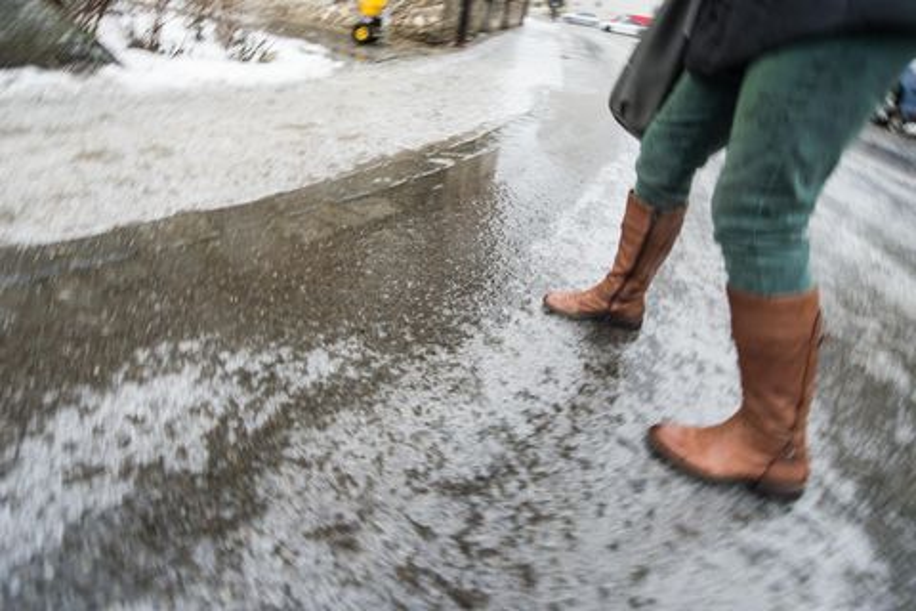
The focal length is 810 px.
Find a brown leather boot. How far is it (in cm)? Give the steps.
Location: (764, 401)
Edge pixels: (728, 480), (804, 293)
Span in pixels = √((804 - 728)² + (480 - 293)²) = 202 px
Real span ≈ 36.0 cm
Depth = focal length × real span / span in pixels = 810 × 36.0 / 202 = 144.4 cm
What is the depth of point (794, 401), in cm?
143.4
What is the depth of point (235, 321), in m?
1.733
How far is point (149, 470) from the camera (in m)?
1.308
